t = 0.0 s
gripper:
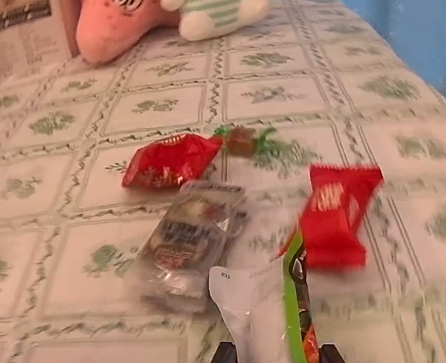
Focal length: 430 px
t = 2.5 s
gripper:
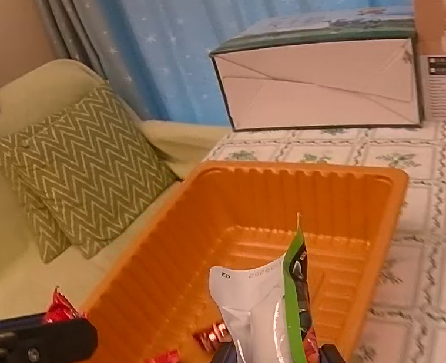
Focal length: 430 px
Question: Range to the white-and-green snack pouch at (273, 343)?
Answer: 126 millimeters

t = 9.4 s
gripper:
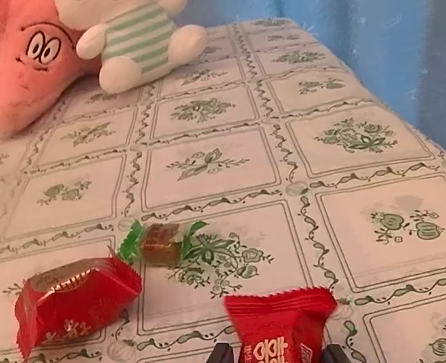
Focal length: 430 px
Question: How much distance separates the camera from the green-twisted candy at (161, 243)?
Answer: 221 millimeters

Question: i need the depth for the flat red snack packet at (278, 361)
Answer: 122 millimeters

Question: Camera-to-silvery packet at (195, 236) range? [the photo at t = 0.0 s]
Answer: 217 millimeters

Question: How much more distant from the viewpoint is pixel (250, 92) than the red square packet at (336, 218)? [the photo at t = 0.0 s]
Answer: 173 millimeters

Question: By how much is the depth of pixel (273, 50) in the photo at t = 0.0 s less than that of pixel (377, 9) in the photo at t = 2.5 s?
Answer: 152 millimeters

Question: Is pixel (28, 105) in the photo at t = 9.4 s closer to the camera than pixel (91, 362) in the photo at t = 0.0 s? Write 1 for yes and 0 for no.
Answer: 0

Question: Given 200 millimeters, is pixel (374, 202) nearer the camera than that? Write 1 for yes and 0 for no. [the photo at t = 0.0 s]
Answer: 0

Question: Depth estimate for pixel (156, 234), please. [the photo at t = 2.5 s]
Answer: 390 millimeters

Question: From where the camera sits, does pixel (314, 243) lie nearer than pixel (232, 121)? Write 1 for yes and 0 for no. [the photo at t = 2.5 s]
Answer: 1

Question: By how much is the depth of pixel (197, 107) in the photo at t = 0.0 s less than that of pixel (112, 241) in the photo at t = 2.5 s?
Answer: 771 millimeters

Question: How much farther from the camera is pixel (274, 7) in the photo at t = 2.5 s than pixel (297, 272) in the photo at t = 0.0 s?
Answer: 797 millimeters

